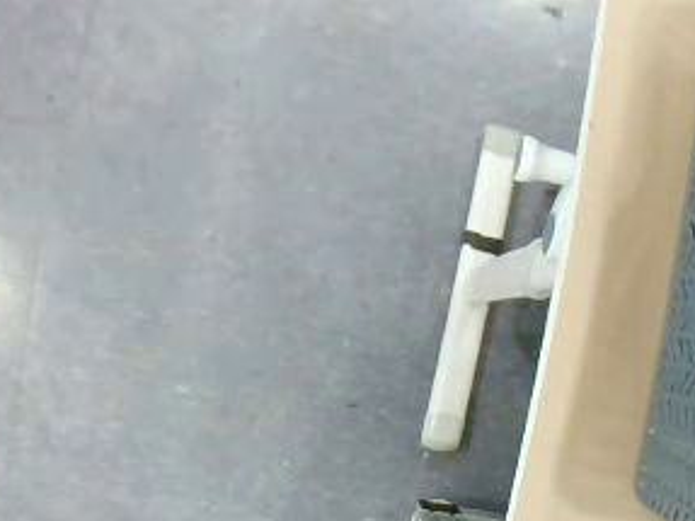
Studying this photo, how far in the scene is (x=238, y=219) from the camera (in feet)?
4.439

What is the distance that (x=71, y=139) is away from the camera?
4.434ft

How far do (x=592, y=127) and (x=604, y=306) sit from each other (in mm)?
106

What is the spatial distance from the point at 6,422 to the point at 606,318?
1099 mm

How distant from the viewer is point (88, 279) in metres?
1.337

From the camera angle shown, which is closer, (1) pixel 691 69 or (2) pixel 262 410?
(1) pixel 691 69

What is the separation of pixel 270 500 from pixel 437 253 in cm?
46.4

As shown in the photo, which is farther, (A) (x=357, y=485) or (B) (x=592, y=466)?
(A) (x=357, y=485)

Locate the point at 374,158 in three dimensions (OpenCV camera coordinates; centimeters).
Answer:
(4.1, -16.0, 136.8)

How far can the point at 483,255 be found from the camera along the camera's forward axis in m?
1.288

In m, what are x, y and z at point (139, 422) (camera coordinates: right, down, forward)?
(-0.325, 0.248, 1.324)

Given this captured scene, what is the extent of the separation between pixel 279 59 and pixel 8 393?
2.241 feet

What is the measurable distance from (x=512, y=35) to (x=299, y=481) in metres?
0.790

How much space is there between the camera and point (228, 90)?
4.478 ft

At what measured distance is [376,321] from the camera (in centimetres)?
135.2

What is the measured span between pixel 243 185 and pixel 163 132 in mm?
154

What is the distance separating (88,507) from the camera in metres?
1.311

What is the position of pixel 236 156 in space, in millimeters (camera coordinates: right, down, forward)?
(-173, -164, 1359)

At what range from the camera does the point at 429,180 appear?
136.9 cm

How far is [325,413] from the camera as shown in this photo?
1338 millimetres

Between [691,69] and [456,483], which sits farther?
[456,483]
